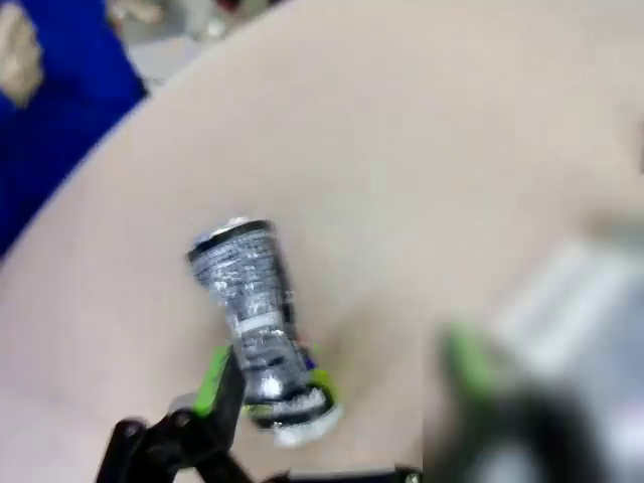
true distance pixel column 251, row 287 to pixel column 417, row 211 (m) ... 0.130
true distance pixel column 54, row 215 to pixel column 615, row 266 (m) ... 0.422
true distance pixel column 379, row 171 to pixel column 363, row 161 (m) ... 0.013
